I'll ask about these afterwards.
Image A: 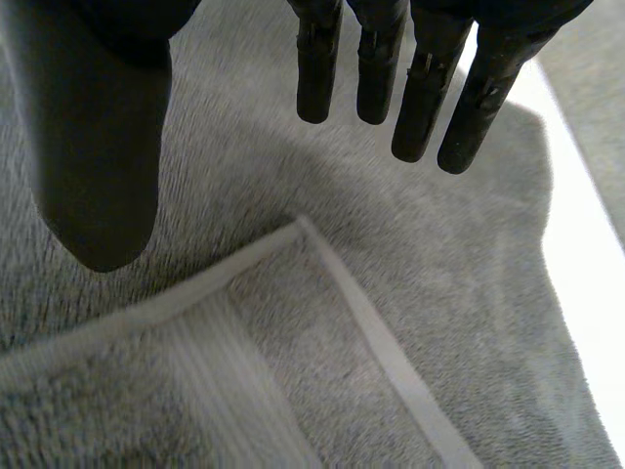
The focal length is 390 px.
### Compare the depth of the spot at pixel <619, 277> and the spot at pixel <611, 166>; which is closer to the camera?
the spot at pixel <619, 277>

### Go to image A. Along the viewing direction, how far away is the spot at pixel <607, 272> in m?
0.458 m

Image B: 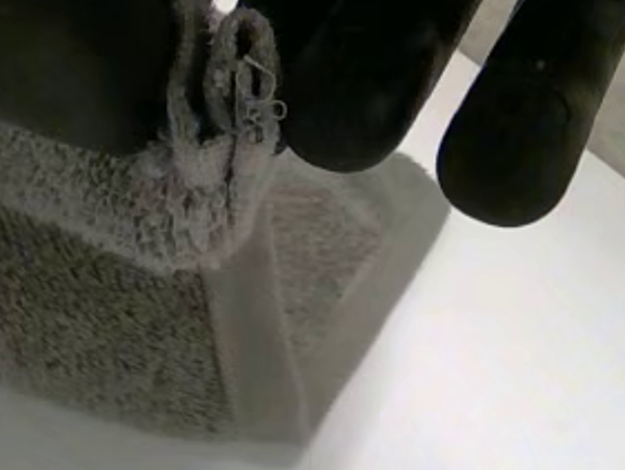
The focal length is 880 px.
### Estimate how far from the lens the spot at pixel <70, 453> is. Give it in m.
0.180 m

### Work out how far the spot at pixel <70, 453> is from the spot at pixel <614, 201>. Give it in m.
0.484 m

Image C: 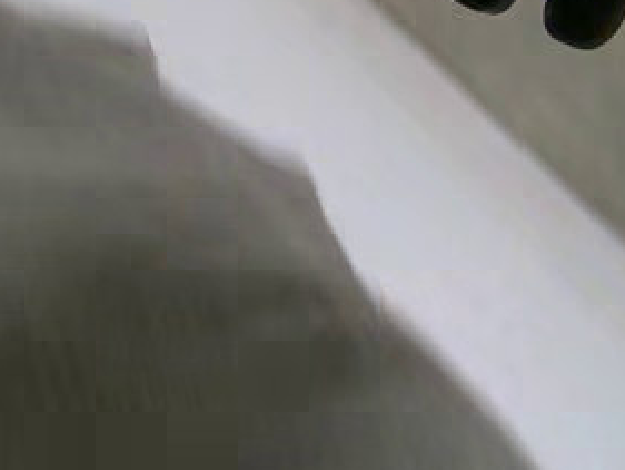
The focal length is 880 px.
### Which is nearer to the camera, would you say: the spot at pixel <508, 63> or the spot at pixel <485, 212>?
the spot at pixel <485, 212>

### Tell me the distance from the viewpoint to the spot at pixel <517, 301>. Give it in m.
0.407 m

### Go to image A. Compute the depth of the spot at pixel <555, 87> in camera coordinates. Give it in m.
0.675 m

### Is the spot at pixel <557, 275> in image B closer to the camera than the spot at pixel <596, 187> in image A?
yes

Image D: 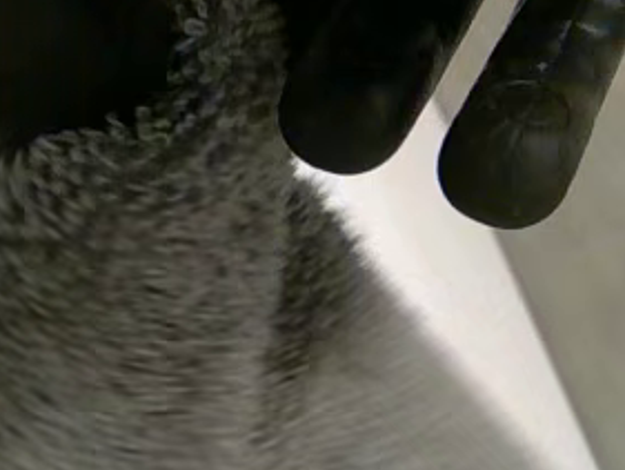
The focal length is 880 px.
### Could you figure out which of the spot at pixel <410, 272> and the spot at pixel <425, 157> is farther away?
the spot at pixel <425, 157>

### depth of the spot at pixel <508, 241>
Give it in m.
0.714 m

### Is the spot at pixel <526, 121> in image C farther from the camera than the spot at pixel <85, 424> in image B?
yes

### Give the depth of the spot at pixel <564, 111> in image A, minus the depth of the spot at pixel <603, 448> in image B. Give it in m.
0.326 m

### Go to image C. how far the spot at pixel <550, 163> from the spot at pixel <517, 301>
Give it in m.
0.281 m

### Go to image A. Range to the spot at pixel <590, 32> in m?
0.646 m

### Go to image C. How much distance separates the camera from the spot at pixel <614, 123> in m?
0.634 m

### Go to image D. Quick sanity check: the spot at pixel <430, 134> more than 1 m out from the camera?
no

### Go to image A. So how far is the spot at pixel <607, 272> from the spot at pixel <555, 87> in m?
0.381 m

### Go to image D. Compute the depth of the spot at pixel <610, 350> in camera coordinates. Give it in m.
0.655 m

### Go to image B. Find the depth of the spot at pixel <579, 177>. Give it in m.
0.587 m

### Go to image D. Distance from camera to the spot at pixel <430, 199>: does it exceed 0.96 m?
no

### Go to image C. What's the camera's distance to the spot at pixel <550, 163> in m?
0.663 m

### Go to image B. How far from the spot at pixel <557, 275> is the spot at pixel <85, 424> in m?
0.292 m

